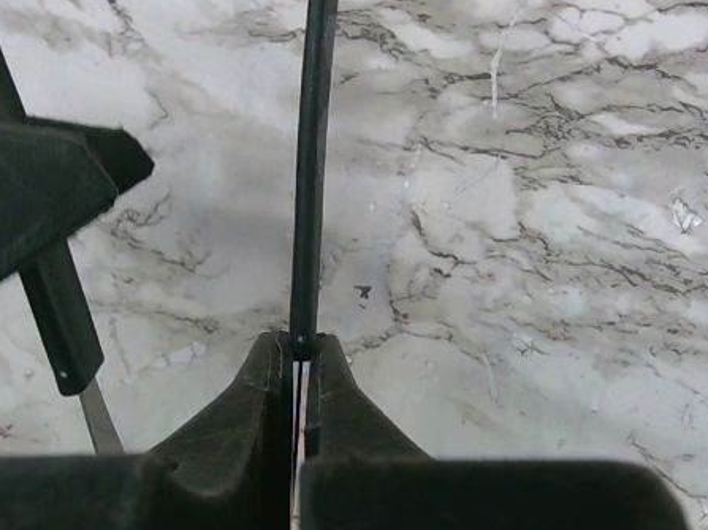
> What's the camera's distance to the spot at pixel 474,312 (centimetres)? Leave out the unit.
23.2
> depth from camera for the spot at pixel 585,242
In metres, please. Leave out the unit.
0.221
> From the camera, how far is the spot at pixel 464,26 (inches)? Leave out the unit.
9.2
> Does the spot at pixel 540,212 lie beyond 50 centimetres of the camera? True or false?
False.
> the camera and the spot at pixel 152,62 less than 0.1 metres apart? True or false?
False.
